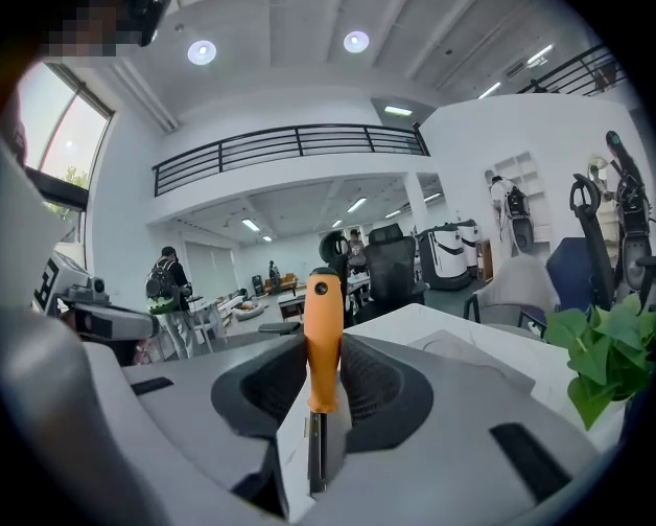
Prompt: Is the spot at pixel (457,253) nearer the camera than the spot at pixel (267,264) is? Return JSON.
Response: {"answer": true}

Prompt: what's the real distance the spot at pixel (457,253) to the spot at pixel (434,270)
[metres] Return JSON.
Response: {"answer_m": 0.46}

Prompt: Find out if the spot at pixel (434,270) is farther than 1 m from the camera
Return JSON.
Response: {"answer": true}

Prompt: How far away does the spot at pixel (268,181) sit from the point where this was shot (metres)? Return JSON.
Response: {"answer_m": 2.33}

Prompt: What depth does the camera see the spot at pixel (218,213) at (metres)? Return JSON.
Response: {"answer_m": 3.29}

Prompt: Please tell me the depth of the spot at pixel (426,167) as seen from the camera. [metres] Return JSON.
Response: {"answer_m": 2.90}

